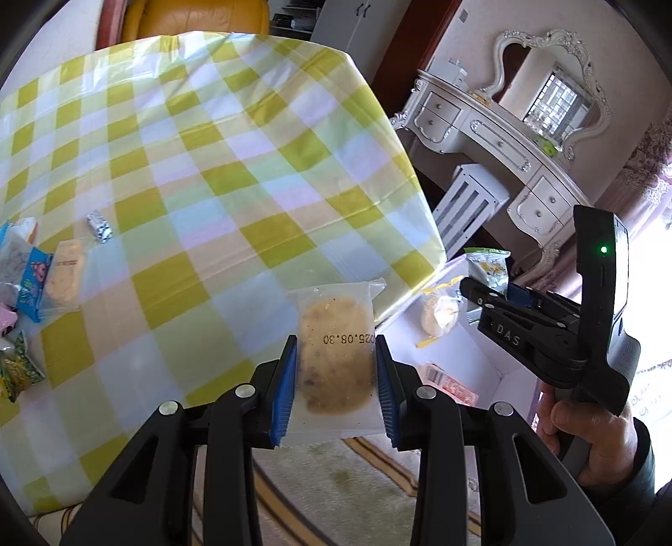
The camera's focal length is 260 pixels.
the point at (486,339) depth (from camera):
422 millimetres
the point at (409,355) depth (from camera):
377 millimetres
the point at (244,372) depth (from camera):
165 millimetres
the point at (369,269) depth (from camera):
258 millimetres
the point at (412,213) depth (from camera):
316 millimetres
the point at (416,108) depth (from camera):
1159 millimetres
